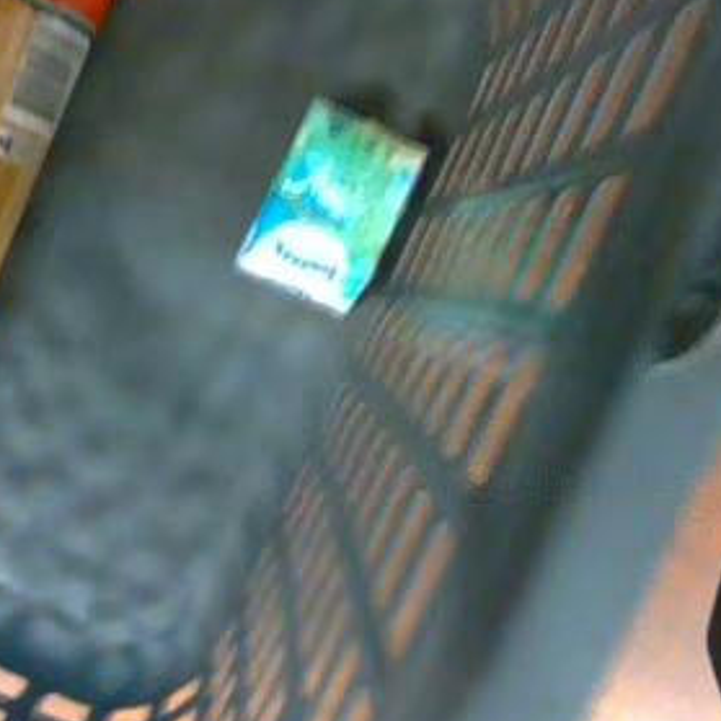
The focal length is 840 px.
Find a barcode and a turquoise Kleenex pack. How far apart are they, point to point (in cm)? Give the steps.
Barcode: at (58, 47), depth ≈ 33.0 cm
Turquoise Kleenex pack: at (344, 182), depth ≈ 32.8 cm
Difference in the image plane ≈ 12.5 cm
Depth difference = 33.0 - 32.8 = 0.2 cm
Distance = √(difference in the image plane² + depth difference²) = √(12.5² + 0.2²) = 12.5 cm
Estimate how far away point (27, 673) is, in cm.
36.0
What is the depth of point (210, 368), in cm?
36.7
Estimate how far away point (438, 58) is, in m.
0.356
